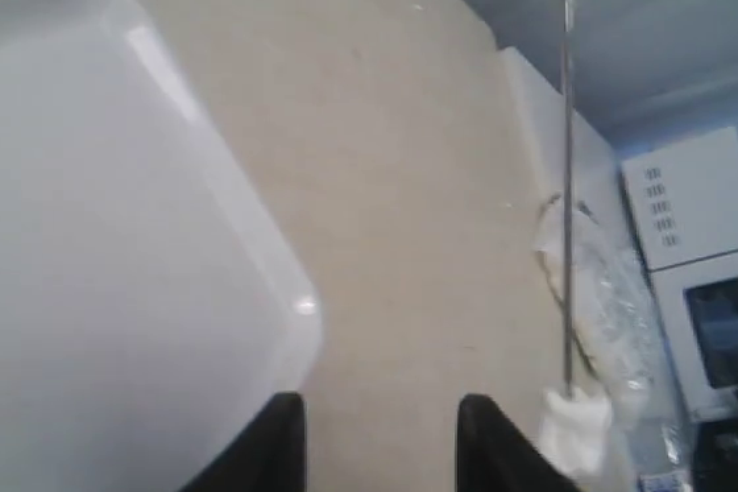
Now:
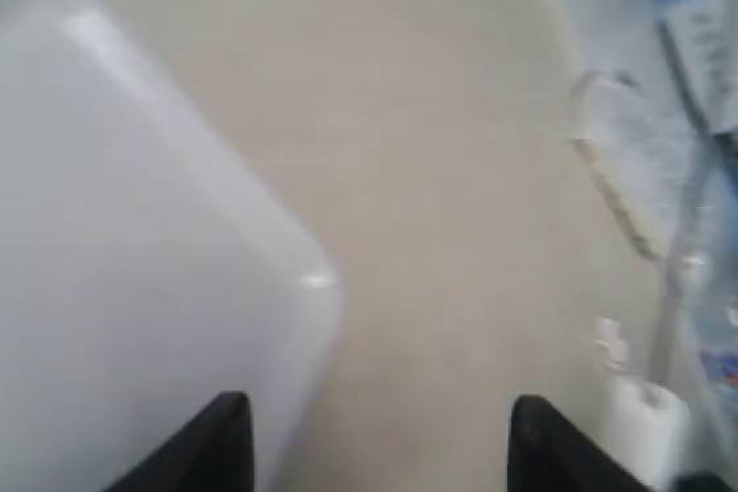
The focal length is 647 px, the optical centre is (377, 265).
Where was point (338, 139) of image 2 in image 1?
[336, 194]
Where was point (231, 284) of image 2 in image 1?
[229, 291]
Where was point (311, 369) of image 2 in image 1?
[289, 387]
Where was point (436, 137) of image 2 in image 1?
[419, 217]
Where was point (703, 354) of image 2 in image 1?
[640, 484]
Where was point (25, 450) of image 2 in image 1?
[28, 387]
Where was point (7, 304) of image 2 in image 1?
[38, 251]
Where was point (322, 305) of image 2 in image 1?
[306, 331]
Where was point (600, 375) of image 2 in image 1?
hidden
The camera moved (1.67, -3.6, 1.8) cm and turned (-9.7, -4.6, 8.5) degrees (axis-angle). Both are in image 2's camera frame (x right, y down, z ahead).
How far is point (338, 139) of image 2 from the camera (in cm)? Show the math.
Match in image 1: (336, 194)
Lens distortion: small
Corrected for the turn = (336, 194) rotated by (9.7, 4.6, -8.5) degrees = (369, 84)
Disparity in y = 84 - 139 = -55 px
Pixels from centre = 84 - 265 = -181 px
Depth = (focal length * move down - pixels from centre * move ahead) / disparity = (647 * (-3.6) - (-181) * 1.8) / (-55) = (-2329.2 - (-325.8)) / (-55) = -2003.4 / (-55) = 36.4 cm
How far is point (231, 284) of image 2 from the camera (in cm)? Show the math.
Match in image 1: (229, 291)
Lens distortion: small
Corrected for the turn = (229, 291) rotated by (9.7, 4.6, -8.5) degrees = (279, 199)
Disparity in y = 199 - 284 = -85 px
Pixels from centre = 199 - 265 = -66 px
Depth = (focal length * move down - pixels from centre * move ahead) / disparity = (647 * (-3.6) - (-66) * 1.8) / (-85) = (-2329.2 - (-118.8)) / (-85) = -2210.4 / (-85) = 26.0 cm
